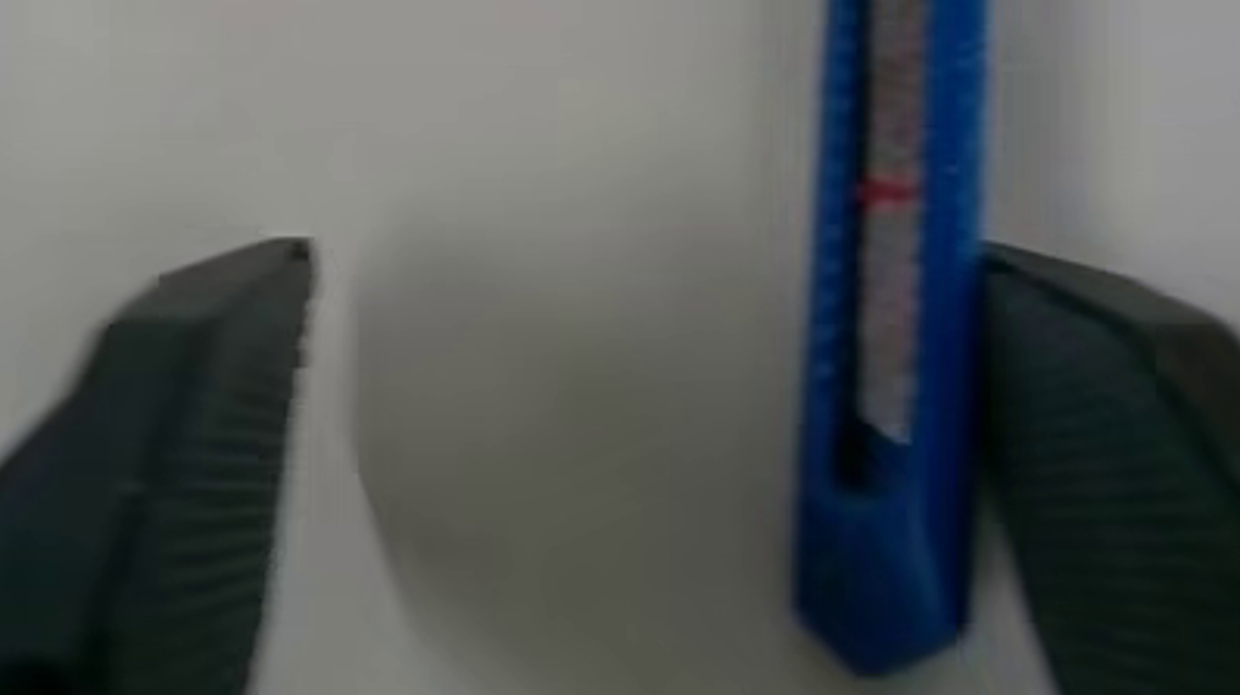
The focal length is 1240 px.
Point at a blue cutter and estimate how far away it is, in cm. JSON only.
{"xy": [901, 54], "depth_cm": 9.5}
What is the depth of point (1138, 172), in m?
0.098
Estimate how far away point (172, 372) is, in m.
0.074
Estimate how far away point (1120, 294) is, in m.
0.079
